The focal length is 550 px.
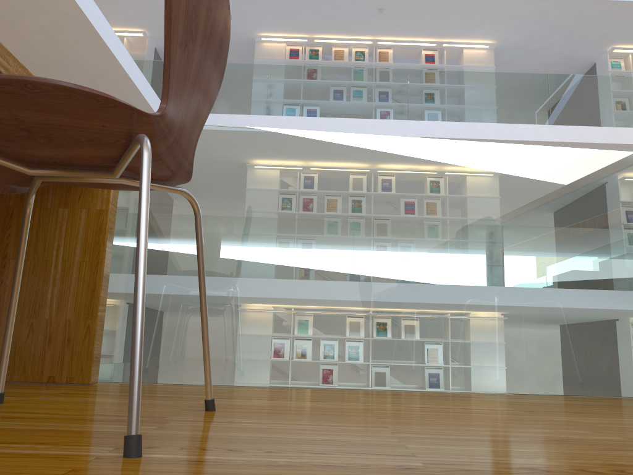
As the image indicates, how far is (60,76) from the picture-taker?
5.77 meters

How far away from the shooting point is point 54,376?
1.38 meters

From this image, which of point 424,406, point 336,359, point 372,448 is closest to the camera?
point 372,448

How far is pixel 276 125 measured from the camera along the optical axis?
6.86 meters

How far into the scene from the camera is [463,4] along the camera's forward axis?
292 inches

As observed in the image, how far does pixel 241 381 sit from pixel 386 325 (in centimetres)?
44

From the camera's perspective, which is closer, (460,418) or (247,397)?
(460,418)

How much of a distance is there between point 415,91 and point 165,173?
6661mm

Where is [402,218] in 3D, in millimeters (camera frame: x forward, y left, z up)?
(1658, -261, 59)

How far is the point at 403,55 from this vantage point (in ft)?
28.5

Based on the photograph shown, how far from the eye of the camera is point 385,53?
8.38 metres

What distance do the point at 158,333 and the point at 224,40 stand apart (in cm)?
89

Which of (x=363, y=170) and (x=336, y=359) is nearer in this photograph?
(x=336, y=359)

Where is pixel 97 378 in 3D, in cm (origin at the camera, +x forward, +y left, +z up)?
(142, 57, -37)

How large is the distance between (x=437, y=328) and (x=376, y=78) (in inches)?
236

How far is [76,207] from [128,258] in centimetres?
20

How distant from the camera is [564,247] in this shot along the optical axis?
1685 mm

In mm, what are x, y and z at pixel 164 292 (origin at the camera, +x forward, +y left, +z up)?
(1553, 432, -155)

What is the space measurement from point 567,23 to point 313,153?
759 cm

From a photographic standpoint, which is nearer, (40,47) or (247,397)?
(247,397)

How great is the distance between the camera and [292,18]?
7889 millimetres

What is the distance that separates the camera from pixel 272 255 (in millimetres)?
1600

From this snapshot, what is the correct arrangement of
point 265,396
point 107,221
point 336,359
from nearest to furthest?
point 265,396
point 107,221
point 336,359
